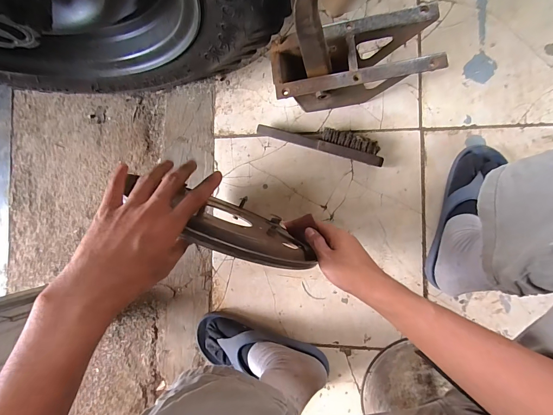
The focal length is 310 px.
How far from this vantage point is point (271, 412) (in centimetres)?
37.7

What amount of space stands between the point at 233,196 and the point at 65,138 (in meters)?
0.430

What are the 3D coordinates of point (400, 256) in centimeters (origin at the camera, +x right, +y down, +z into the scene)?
(22.9, 9.0, 56.7)

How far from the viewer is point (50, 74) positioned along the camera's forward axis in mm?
553

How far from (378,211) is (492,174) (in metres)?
0.206

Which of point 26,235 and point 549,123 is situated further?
point 26,235

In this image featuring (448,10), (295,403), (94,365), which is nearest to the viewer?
(295,403)

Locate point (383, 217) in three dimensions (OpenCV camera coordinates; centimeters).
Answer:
(20.1, 1.9, 57.4)

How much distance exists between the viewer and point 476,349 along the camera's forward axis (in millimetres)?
283

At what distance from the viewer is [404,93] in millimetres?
579

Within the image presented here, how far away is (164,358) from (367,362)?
0.411m

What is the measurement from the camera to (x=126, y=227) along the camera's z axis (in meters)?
0.269

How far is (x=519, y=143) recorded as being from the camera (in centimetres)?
54.6

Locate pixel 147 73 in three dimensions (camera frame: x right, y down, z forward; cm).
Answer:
(-23.6, -24.5, 56.3)

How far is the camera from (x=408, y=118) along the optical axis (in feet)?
1.884

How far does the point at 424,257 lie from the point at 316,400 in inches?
13.23

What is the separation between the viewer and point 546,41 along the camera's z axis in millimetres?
531

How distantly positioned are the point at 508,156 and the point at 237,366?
23.82 inches

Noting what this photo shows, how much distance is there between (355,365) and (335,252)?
31.7 centimetres

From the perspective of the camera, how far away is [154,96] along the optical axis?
0.678 metres

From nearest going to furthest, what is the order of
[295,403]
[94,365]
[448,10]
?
[295,403], [448,10], [94,365]

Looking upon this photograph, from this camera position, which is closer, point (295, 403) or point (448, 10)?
point (295, 403)

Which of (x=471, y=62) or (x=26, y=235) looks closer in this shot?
(x=471, y=62)
